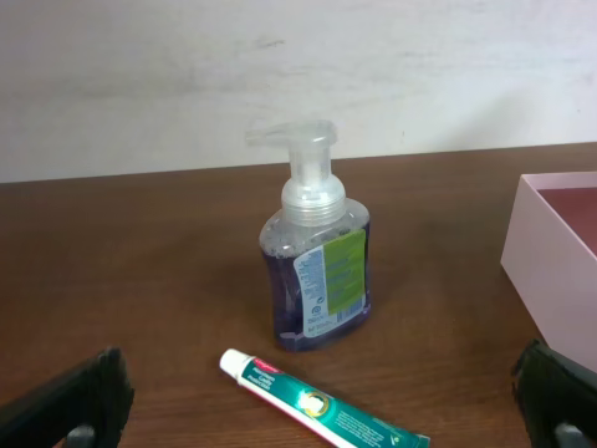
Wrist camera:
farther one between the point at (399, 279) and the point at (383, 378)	point at (399, 279)
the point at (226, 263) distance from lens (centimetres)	41.4
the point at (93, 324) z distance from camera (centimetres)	35.7
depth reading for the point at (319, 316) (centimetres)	28.8
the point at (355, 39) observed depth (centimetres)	52.8
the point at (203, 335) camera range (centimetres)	33.2
